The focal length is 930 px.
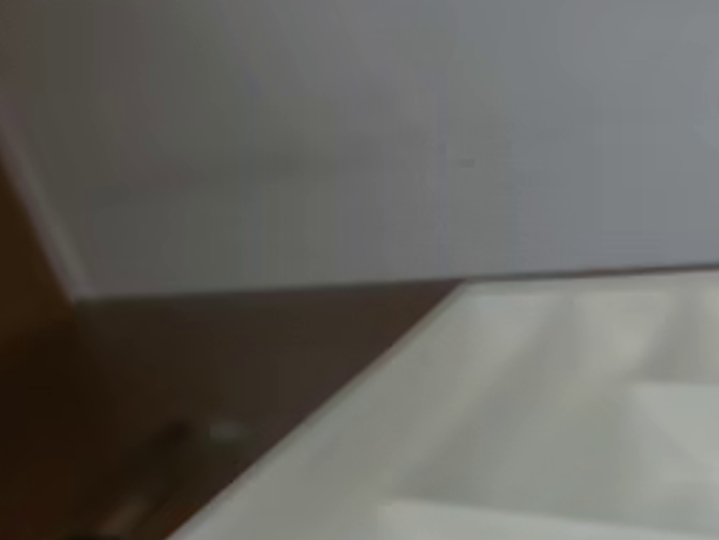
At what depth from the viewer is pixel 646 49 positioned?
61.1cm

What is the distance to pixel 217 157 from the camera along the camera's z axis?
3.021 ft

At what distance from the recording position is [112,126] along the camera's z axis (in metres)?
1.00

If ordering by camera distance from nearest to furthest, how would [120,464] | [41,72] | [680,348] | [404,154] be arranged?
[680,348] → [120,464] → [404,154] → [41,72]

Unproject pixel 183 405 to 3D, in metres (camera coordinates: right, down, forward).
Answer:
(-0.127, 0.101, 0.744)

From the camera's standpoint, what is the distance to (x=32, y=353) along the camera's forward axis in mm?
997

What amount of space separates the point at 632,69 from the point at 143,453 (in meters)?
0.43

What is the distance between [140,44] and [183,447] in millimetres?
424

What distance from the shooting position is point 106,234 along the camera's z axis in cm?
108.2

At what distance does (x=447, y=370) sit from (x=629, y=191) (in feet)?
0.66

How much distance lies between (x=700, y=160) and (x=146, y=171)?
585 millimetres

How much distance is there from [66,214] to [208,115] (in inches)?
11.35

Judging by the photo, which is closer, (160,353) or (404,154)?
(404,154)

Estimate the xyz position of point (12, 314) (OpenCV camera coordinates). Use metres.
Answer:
(-0.375, 0.048, 1.138)

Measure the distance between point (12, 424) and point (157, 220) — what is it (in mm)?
271

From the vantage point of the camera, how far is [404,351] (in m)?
0.58

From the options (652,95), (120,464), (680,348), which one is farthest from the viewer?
(120,464)

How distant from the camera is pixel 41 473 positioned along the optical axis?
718 mm

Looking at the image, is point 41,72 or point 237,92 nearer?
point 237,92

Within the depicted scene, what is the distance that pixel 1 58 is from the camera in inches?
41.84

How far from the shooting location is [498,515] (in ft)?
1.26

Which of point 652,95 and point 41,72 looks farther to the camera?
point 41,72

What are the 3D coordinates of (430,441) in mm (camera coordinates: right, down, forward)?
(38, 87, 476)
